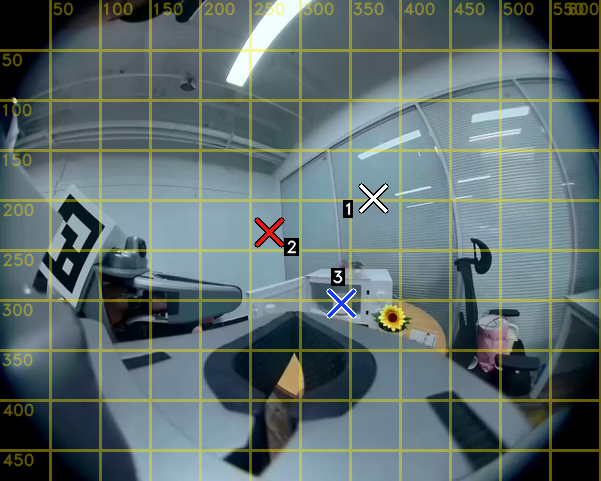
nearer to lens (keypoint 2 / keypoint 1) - Keypoint 1
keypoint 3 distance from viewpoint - 68 cm
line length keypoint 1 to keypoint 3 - 104 cm
